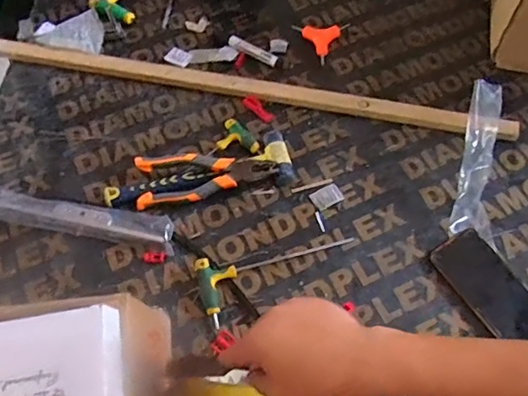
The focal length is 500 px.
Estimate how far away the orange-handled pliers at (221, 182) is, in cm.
68.5
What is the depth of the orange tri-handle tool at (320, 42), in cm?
83.2
